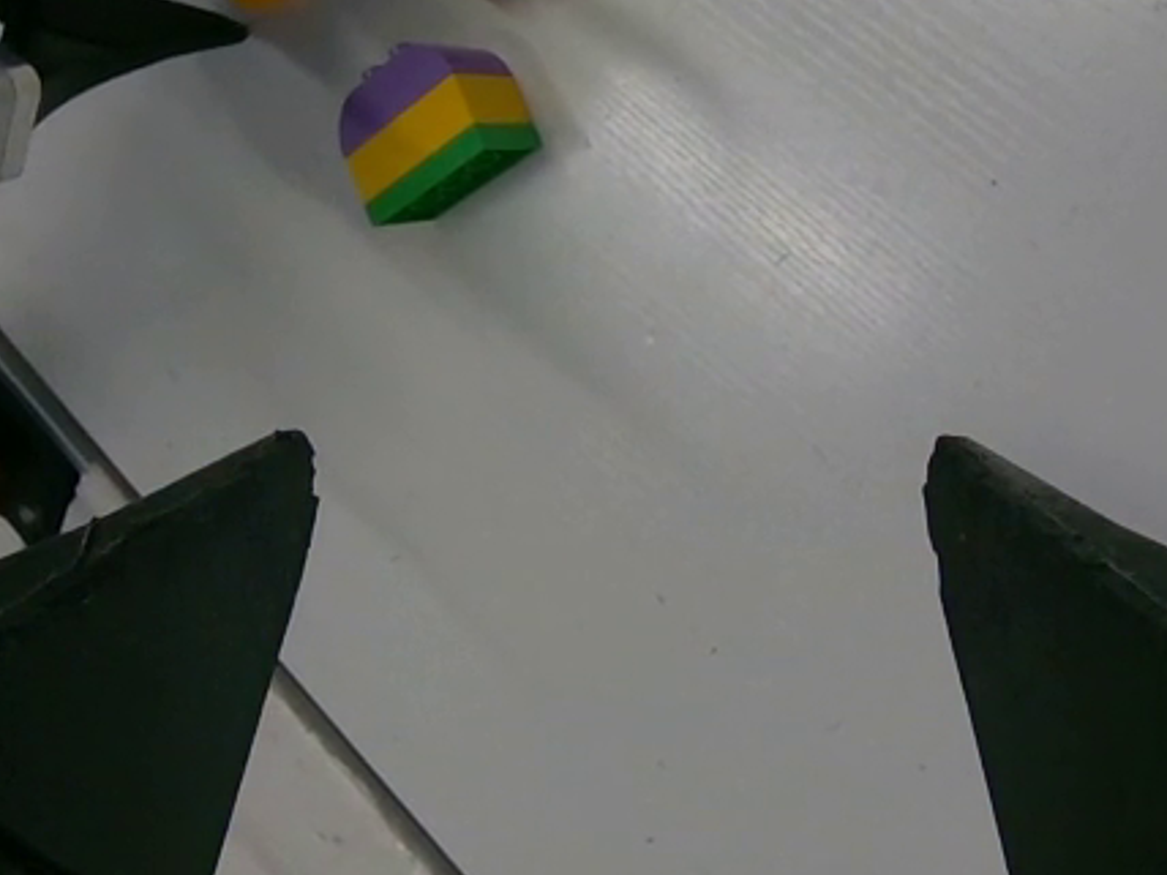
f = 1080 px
the purple-yellow-green block at (434, 118), width
Tell me briefly.
I'd say 69 millimeters.
Range to the purple-yellow-green block at (434, 118)? Tell me briefly.
I'd estimate 372 millimeters.
